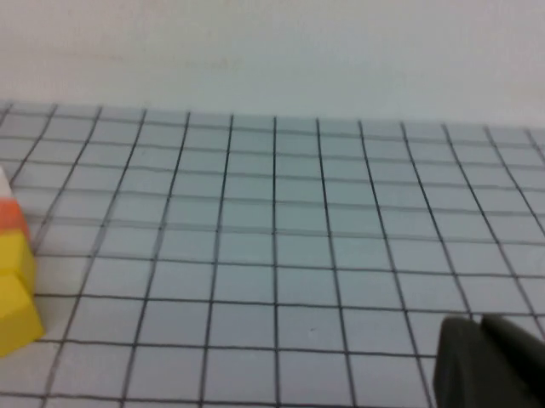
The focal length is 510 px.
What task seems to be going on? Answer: Unclear, possibly handling coloured blocks
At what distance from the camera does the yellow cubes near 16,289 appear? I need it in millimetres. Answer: 349 millimeters
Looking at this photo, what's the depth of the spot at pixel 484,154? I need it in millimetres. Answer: 588 millimeters
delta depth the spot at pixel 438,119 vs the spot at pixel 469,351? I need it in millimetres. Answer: 522 millimeters
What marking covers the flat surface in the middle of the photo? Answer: It is marked with a grid of thin dark lines.
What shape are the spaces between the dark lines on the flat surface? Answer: They are four-sided, like squares or rectangles.
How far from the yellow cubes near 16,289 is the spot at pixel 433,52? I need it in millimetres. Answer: 464 millimeters
